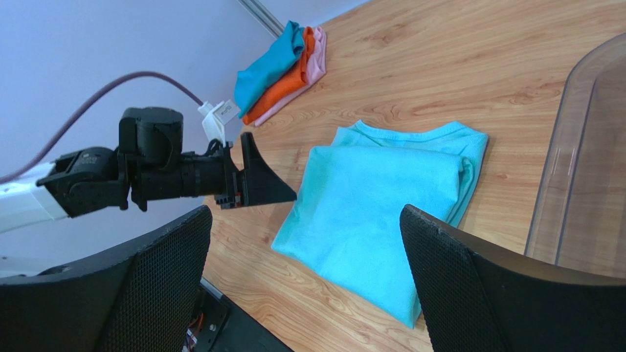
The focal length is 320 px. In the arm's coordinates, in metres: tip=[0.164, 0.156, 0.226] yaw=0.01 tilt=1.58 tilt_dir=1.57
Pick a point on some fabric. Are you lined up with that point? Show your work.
Fabric: pixel (383, 169)
Where the gripper would land if it went straight down: (477, 316)
Offset right in the picture ≈ -0.046 m
Offset up in the picture ≈ 0.180 m
Picture right, in the arm's axes = (cos(yaw), sin(yaw)) = (cos(0.01), sin(0.01)) = (1.000, 0.010)
Picture up, in the arm's axes = (-sin(yaw), cos(yaw)) = (-0.010, 1.000)
Move = offset right × picture right + offset up × picture up = -0.046 × (1.000, 0.010) + 0.180 × (-0.010, 1.000) = (-0.048, 0.180) m
New position = tip + move = (0.164, 0.156) + (-0.048, 0.180) = (0.116, 0.336) m
Distance to move = √((-0.048)² + 0.180²) = 0.186 m
Lined up (within 0.02 m)? 0.186 ≥ 0.02, so no
